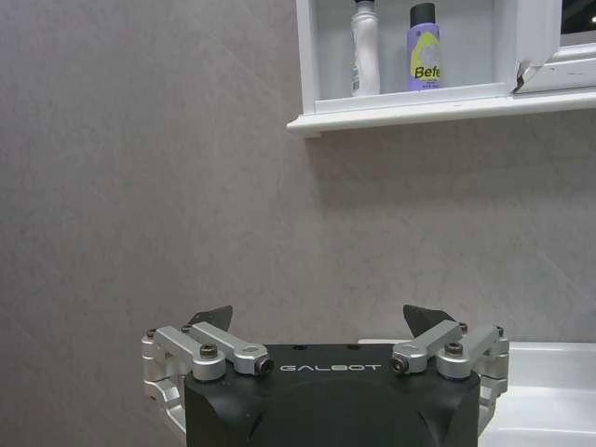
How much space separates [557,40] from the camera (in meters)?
0.444

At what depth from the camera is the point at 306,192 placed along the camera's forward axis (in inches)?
25.84

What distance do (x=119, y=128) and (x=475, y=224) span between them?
0.674 m

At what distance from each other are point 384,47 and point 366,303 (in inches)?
17.15

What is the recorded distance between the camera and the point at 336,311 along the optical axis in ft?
2.240

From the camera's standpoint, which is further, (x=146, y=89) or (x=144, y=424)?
(x=144, y=424)

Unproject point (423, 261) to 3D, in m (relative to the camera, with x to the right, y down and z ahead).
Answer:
(0.216, 0.057, 0.637)

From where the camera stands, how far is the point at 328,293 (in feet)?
2.232

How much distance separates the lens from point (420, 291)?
64.7 centimetres

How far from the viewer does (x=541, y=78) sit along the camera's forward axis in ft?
1.490

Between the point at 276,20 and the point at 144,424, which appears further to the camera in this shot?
the point at 144,424

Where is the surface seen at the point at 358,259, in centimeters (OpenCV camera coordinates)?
(10.6, 5.5, 65.9)

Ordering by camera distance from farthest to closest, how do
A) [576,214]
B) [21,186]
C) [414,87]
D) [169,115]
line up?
[21,186] → [169,115] → [576,214] → [414,87]

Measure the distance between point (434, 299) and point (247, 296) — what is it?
0.345 m

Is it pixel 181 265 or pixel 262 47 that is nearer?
pixel 262 47

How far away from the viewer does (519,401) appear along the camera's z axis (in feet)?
1.902

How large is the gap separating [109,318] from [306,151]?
0.551 metres

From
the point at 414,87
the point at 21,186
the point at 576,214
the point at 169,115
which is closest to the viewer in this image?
the point at 414,87

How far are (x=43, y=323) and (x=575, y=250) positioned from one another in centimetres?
106.0

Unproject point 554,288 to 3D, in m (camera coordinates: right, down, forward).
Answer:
(0.423, 0.099, 0.603)

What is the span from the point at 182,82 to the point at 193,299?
415mm

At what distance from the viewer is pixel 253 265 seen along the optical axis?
0.700 metres

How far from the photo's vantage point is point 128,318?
0.775m
